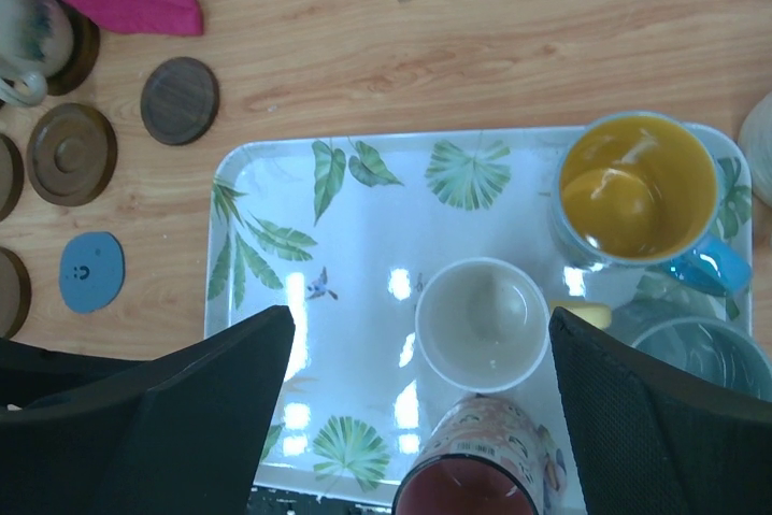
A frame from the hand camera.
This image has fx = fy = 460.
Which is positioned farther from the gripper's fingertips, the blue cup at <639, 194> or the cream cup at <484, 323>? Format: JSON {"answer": "blue cup"}
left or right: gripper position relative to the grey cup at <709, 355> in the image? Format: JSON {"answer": "left"}
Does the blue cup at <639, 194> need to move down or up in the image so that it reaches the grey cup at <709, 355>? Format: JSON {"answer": "down"}
